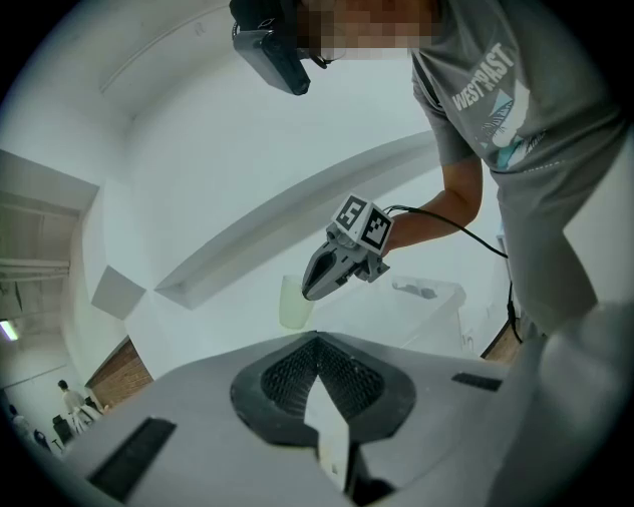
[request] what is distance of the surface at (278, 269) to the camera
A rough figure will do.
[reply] 63 cm
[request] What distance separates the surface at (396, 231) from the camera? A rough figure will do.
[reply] 27 cm
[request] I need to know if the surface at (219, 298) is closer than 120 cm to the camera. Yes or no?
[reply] Yes
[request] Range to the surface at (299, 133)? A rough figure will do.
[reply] 46 cm
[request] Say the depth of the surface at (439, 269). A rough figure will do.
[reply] 64 cm
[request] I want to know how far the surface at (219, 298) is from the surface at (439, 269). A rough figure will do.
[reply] 108 cm
